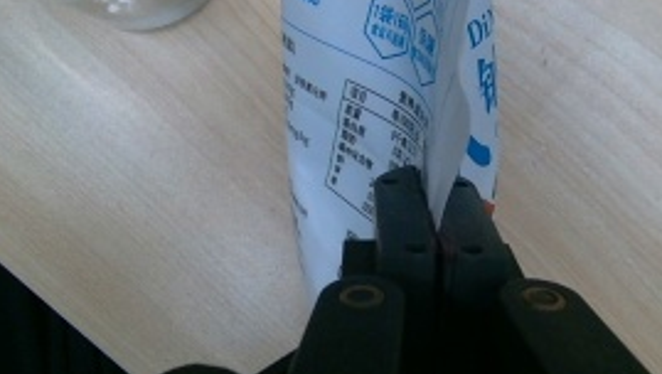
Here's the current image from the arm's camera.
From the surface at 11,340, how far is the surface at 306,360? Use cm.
28.4 cm
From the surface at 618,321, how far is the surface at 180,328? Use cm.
18.5 cm
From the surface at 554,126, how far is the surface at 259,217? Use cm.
12.6 cm
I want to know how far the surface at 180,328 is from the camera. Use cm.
23.0 cm
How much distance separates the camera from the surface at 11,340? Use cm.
28.7 cm
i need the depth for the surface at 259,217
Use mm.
223 mm
